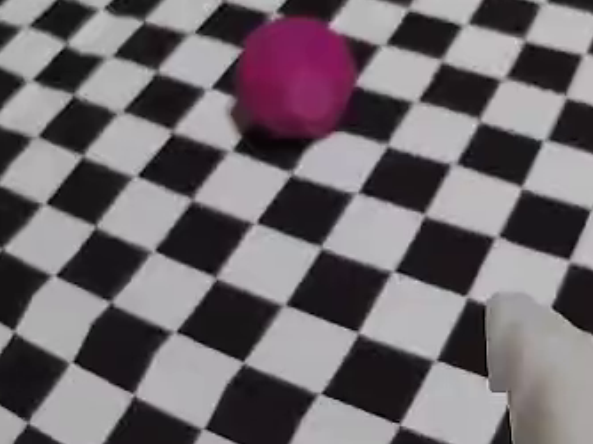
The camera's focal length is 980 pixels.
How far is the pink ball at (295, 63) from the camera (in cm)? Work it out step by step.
Real span ≈ 3.3 cm
Endpoints: (295, 18), (295, 137)
Span in the image = 137 - 18 = 119 px
Depth = focal length * real span / span in the image = 980 * 3.3 / 119 = 27.2 cm
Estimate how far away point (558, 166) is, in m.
0.270
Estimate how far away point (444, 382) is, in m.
0.222
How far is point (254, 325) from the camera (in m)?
0.234
